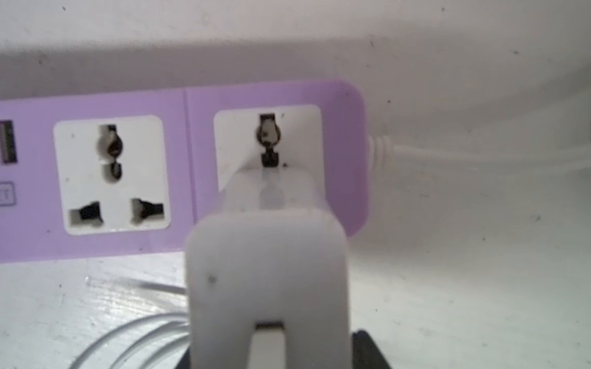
Seen from the camera, the purple power strip at (32,216) lies at a depth of 0.108 m.
Pixel (549,101) lies at roughly 0.139 m from the camera.
The white plug at (267,275) sits 0.061 m from the camera.
Pixel (211,39) lies at roughly 0.129 m from the camera.
Out of pixel (246,13) and pixel (509,286), the one further from the camera is pixel (509,286).
Comparing pixel (305,329) and pixel (423,159), the more distant object is pixel (423,159).
